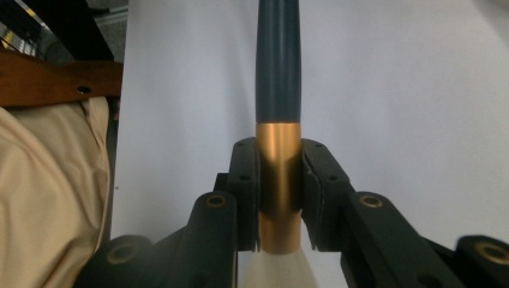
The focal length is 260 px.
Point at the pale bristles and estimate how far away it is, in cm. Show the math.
Position in the image: (276, 270)
Edges: (246, 268), (310, 268)
Apparent span = 310 − 246 = 64 px
Physical span ≈ 3.5 cm
Distance = focal length × physical span / apparent span = 260 × 3.5 / 64 = 14.2 cm
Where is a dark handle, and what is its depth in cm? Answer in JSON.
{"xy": [277, 59], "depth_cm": 7.7}
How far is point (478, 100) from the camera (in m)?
0.178
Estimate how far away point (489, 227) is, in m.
0.148
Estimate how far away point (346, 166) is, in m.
0.170
